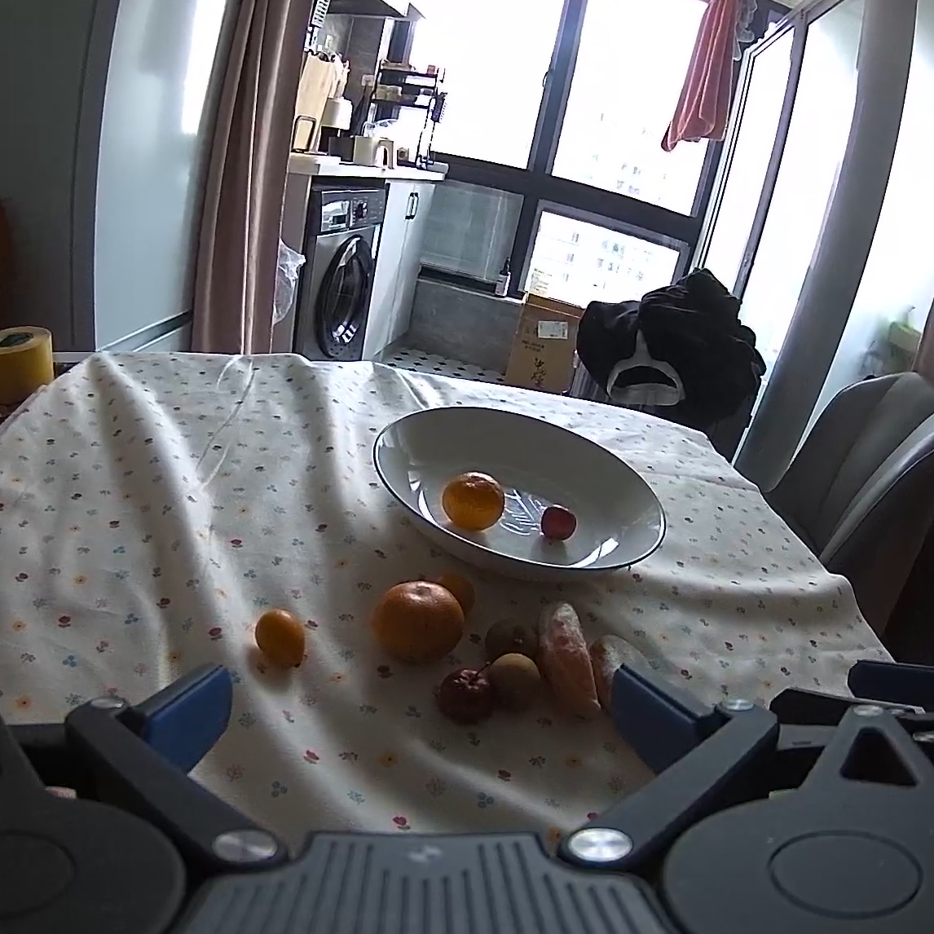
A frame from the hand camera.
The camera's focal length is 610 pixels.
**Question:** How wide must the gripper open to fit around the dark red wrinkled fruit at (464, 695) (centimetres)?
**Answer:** 2.6 centimetres

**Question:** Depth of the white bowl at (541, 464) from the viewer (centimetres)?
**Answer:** 47.8 centimetres

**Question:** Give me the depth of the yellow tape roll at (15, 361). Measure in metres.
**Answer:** 0.437 metres

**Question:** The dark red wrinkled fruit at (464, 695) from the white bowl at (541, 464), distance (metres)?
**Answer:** 0.253 metres

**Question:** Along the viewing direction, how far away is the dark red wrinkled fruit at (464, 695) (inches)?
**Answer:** 10.8 inches

